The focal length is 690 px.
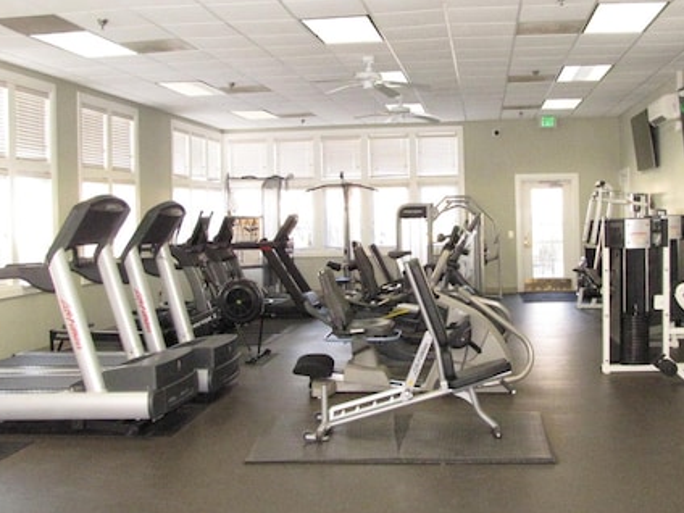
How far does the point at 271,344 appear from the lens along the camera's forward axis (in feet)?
26.2

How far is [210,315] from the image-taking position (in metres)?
7.58

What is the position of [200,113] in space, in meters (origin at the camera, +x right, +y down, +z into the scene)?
(-2.15, -2.19, 10.61)

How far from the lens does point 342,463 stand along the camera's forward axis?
13.1 feet

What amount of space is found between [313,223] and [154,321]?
6.88 meters

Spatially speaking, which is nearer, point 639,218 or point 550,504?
point 550,504

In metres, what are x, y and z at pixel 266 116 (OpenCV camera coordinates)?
(-1.19, -2.23, 11.00)

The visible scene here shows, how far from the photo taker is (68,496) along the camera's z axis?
3.69m

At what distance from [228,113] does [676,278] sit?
685 centimetres

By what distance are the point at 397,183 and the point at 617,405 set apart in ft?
24.8

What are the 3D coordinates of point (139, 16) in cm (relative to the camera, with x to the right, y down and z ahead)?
(-164, -195, 564)

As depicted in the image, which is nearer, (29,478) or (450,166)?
(29,478)

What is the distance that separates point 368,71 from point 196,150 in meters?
5.24

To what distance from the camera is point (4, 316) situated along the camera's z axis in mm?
7056

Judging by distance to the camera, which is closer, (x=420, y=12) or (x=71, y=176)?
(x=420, y=12)

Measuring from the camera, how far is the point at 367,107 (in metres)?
10.0

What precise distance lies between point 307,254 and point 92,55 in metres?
6.05

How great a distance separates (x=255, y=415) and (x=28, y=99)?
15.1 feet

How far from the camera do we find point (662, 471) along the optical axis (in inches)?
144

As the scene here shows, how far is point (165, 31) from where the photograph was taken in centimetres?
606

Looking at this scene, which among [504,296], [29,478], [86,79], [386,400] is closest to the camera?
[29,478]

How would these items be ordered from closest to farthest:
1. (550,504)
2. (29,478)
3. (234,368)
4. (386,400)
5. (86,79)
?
1. (550,504)
2. (29,478)
3. (386,400)
4. (234,368)
5. (86,79)

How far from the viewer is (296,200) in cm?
1238
